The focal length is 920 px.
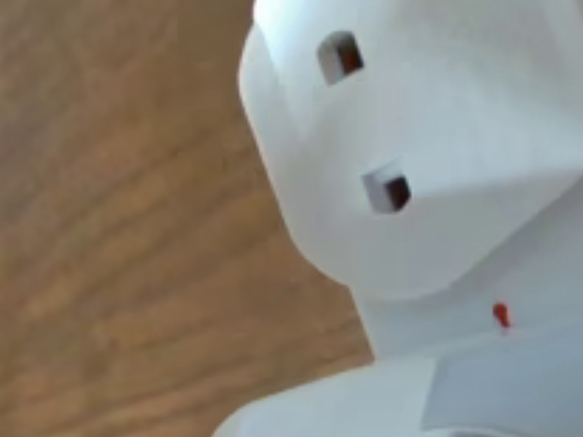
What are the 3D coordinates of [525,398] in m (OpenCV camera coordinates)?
(0.021, 0.016, 0.081)

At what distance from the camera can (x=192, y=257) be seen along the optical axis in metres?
0.176

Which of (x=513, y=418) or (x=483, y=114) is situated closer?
(x=513, y=418)

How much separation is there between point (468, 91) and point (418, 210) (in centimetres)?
1.6

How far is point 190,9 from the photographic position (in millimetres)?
170

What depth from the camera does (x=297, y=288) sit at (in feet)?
0.532

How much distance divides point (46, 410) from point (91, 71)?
7.6 cm

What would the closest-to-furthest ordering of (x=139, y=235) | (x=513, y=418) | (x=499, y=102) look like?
1. (x=513, y=418)
2. (x=499, y=102)
3. (x=139, y=235)

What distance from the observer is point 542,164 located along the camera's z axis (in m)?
0.106

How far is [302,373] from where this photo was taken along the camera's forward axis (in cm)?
16.3

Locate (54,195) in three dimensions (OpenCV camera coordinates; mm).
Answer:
(-49, -4, 196)

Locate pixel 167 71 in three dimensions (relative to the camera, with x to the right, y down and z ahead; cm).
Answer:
(-2.3, -2.7, 17.5)

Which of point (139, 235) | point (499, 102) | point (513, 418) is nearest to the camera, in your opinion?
point (513, 418)

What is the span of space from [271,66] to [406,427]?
5.8 centimetres

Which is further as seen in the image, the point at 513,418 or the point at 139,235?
the point at 139,235

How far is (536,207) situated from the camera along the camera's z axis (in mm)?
107

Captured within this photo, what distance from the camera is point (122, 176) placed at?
0.605 feet

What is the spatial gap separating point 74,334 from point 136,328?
19 millimetres

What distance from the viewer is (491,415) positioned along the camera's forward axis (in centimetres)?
8.1

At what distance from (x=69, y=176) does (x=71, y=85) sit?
18 millimetres

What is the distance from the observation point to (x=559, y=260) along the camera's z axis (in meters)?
0.107

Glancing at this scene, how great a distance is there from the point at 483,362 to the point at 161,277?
0.340 feet

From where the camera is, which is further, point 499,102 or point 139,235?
point 139,235
